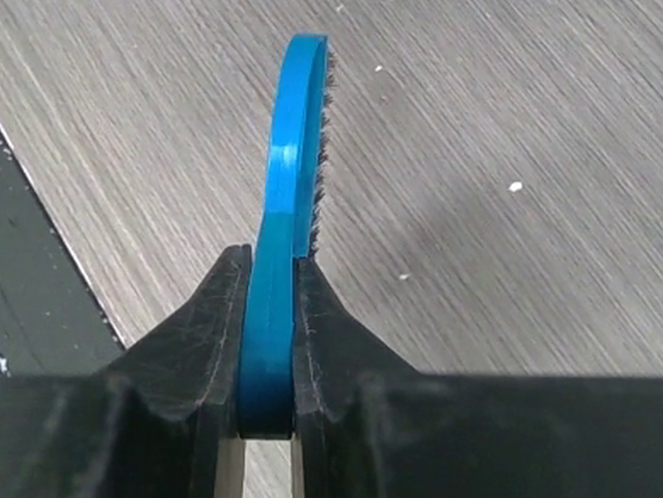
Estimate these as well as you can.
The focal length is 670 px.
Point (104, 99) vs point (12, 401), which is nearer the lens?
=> Point (12, 401).
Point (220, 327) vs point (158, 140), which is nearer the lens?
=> Point (220, 327).
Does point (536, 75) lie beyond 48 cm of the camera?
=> No.
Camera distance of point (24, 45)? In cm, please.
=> 32.4 cm.
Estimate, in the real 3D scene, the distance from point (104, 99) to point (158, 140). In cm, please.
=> 3.6 cm.
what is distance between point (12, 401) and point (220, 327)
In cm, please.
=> 6.5 cm.
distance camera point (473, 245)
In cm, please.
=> 29.5 cm.
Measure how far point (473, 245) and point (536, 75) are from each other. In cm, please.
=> 7.9 cm.
